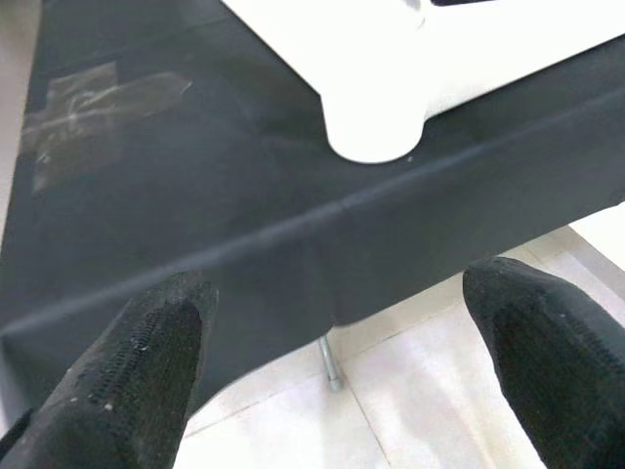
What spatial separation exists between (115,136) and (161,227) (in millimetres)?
127

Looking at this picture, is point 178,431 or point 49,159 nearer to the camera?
point 178,431

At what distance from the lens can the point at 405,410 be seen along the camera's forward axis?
2.619ft

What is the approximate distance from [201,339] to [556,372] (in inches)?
2.81

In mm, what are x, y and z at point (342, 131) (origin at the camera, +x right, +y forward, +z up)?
(20, 265, 68)

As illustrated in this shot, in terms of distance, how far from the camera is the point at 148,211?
0.277m

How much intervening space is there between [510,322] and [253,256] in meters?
0.191

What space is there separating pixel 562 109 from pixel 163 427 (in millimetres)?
321

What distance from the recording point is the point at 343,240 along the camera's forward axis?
0.272 m

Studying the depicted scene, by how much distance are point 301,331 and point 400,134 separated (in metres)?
0.164

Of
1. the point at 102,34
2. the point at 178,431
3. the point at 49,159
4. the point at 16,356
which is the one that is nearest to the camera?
the point at 178,431

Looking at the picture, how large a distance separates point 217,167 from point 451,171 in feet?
0.549

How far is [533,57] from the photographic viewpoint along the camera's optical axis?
0.288 m

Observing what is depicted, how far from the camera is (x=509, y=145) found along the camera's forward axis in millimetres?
274

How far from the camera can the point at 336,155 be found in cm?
28.8

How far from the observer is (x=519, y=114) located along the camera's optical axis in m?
0.283

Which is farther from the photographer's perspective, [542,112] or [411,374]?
[411,374]

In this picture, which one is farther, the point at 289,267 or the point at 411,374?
the point at 411,374

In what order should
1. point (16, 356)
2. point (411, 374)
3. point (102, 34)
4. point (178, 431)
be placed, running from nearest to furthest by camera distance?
point (178, 431) → point (16, 356) → point (102, 34) → point (411, 374)

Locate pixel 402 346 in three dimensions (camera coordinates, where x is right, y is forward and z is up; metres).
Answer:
(0.201, 0.881, -0.251)

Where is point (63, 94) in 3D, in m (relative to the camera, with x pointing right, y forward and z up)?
(-0.248, 0.396, 0.139)

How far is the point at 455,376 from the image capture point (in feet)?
2.717

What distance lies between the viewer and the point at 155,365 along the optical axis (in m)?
0.068
